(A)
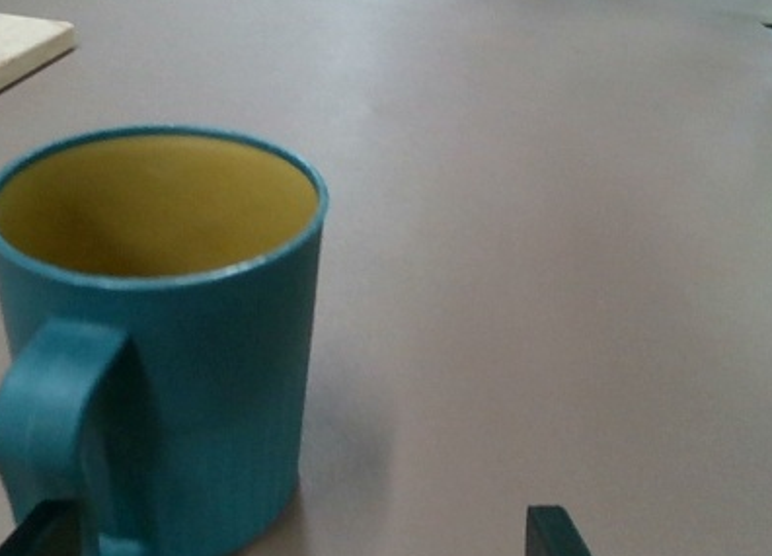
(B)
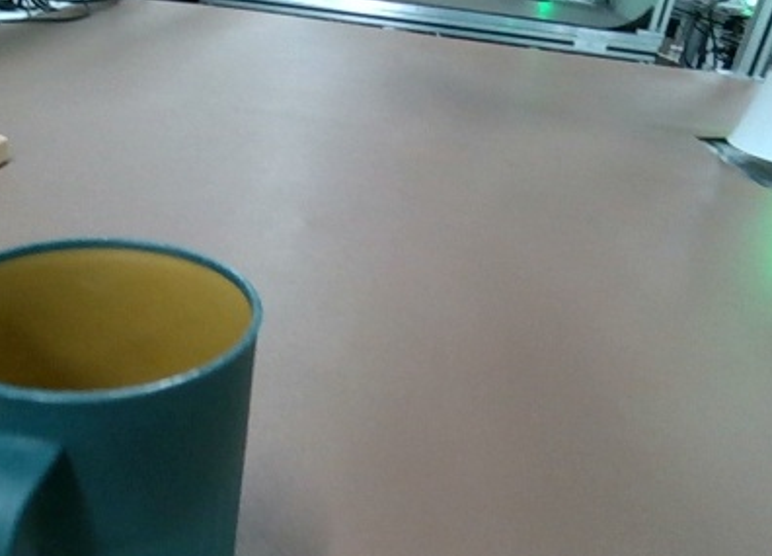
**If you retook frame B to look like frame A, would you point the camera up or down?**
Down

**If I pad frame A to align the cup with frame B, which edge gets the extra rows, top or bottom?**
Top

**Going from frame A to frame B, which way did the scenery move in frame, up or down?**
Down

